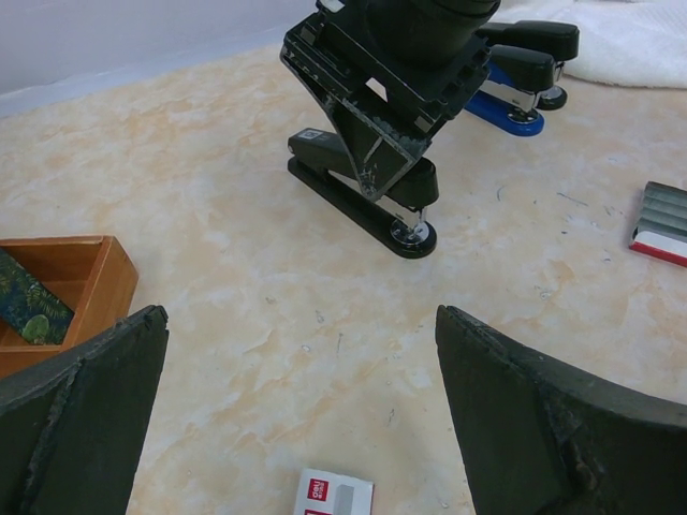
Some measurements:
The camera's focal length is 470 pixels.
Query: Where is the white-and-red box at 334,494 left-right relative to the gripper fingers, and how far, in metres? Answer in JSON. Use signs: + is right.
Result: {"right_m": 0.018}
